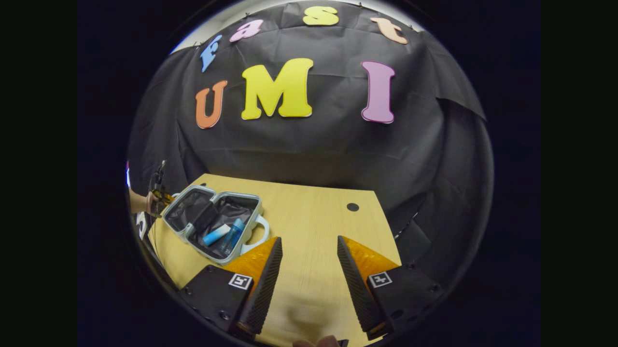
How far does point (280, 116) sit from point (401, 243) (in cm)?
119.2

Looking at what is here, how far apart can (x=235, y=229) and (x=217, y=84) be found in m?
0.82

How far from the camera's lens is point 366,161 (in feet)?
2.29

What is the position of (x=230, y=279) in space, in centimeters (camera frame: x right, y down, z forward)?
(-4.3, 5.9, 6.9)

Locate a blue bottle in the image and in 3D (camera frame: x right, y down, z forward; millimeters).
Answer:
(231, 237), at (-221, 169, 418)

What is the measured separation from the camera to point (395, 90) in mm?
477

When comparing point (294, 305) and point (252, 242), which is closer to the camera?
point (294, 305)

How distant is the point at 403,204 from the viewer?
0.81 m

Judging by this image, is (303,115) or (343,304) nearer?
(343,304)

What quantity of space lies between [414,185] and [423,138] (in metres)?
0.30

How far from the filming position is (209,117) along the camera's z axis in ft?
2.26

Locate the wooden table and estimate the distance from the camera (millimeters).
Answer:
[314,221], 575 millimeters

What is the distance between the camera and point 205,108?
0.65m

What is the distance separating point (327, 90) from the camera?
0.54 m

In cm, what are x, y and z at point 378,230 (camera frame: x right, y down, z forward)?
(27.4, 17.8, 53.3)

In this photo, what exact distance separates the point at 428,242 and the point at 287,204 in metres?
0.90

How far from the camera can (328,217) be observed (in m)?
0.59

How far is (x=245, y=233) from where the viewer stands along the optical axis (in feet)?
1.37

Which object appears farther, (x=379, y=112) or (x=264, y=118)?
(x=264, y=118)
